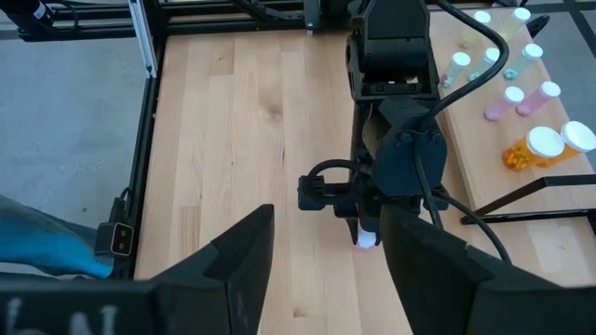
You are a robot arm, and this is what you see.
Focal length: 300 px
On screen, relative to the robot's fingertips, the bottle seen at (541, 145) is higher.
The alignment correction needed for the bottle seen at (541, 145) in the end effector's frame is 32 centimeters to the right and 6 centimeters down.
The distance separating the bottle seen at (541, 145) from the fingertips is 44 centimeters.
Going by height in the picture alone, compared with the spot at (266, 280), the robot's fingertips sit higher.
